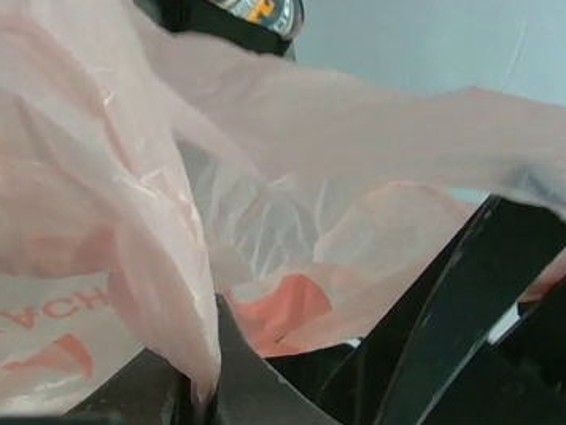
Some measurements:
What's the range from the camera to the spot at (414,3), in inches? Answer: 31.6 in
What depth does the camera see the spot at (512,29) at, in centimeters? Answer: 77.2 cm
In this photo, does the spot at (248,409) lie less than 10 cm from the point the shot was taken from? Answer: yes
